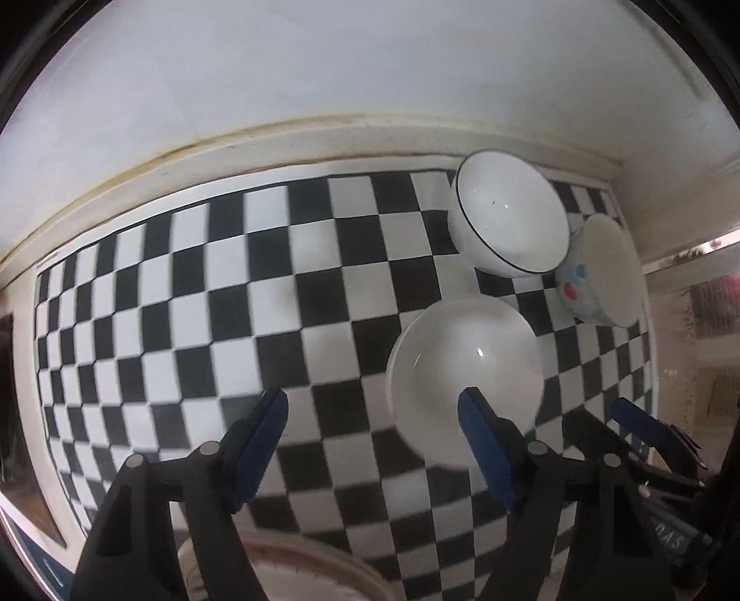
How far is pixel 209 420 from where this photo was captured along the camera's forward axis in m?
0.193

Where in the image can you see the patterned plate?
[296, 573]

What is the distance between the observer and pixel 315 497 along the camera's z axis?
7.68 inches

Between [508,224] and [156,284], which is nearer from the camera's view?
[156,284]

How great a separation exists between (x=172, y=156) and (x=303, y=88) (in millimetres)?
138

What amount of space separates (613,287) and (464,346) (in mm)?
176

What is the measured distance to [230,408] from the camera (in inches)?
7.76

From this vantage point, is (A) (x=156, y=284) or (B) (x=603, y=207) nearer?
(A) (x=156, y=284)

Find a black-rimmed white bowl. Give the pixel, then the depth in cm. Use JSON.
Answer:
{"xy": [508, 227], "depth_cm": 25.0}

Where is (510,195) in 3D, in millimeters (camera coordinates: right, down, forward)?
(135, -115, 236)

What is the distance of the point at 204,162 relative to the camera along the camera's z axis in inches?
8.17

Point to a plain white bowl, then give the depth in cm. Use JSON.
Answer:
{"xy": [462, 370], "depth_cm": 22.3}

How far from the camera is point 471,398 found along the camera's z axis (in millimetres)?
99

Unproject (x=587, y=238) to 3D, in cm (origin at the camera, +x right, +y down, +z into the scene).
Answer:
(20.6, -7.3, 20.8)

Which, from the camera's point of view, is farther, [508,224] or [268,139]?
[508,224]

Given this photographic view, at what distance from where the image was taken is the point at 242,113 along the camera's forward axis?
179 millimetres

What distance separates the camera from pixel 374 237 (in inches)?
9.12

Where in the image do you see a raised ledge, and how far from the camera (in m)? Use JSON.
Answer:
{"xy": [323, 134], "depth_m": 0.220}

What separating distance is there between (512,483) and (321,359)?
17.1cm

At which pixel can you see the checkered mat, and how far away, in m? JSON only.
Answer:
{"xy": [185, 324], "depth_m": 0.199}

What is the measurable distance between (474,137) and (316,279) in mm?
221

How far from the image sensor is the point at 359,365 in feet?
0.707
